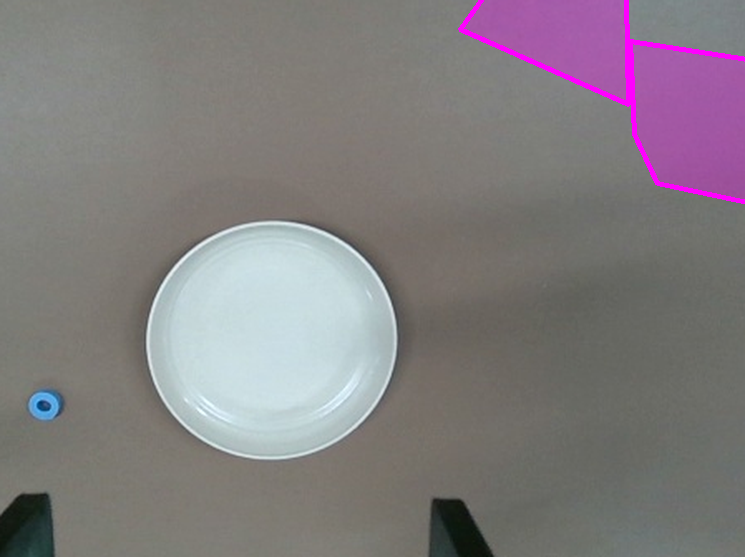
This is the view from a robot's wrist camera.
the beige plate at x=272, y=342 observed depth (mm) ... 530
